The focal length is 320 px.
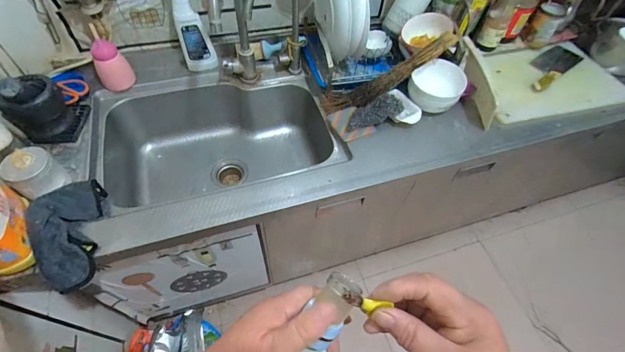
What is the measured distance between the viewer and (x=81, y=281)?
59.4cm

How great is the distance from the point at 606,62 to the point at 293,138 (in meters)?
1.059

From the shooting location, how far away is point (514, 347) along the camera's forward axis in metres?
1.390

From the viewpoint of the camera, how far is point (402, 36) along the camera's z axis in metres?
0.945

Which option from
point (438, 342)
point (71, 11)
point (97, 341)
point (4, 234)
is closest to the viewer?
point (438, 342)

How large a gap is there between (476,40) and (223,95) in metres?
0.848

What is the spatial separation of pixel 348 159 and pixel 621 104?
2.775 ft

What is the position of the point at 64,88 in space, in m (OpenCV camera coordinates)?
(-0.623, -0.220, 0.811)

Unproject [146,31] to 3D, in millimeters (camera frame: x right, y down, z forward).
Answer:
(-453, -393, 882)

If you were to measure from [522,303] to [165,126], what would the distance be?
1.618 m

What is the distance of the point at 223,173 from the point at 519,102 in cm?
91.8

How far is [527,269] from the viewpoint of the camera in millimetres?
1587

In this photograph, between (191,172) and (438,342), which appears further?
(191,172)

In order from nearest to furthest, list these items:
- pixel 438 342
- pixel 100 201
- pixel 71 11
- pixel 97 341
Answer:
pixel 438 342
pixel 100 201
pixel 71 11
pixel 97 341

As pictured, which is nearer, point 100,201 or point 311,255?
point 100,201

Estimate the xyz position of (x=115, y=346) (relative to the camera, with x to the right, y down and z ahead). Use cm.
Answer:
(-59.8, 51.5, 97.8)

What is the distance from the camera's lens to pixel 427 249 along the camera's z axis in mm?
1428

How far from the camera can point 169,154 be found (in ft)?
3.357

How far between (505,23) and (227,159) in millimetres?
949

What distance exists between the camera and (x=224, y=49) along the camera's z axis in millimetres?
970

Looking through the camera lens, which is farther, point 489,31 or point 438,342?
point 489,31

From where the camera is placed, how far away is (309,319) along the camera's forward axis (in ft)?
0.795

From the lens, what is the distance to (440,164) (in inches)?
31.15
